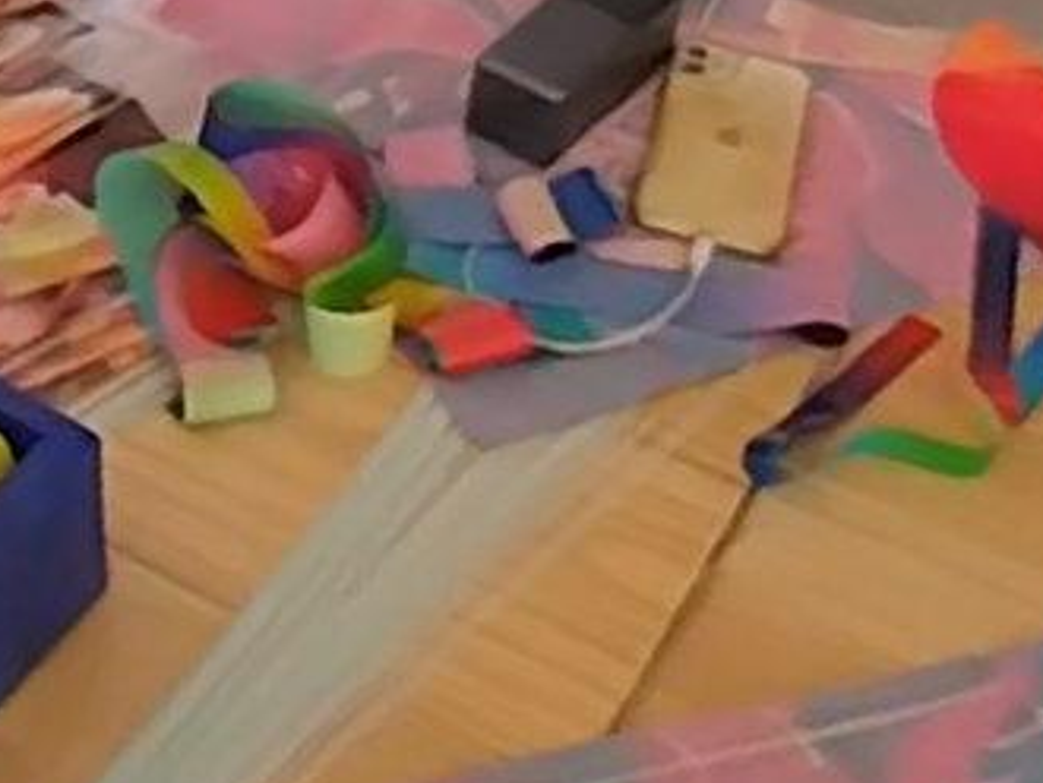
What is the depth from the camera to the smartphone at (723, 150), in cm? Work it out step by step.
Edges: (739, 48), (696, 247)
True size across the view ≈ 10.8 cm
Size in the image = sqrt((739 - 696)^2 + (247 - 48)^2) = 204 px
Focal length ≈ 1990 px
Depth = focal length * true size / size in the image = 1990 * 10.8 / 204 = 105.4 cm
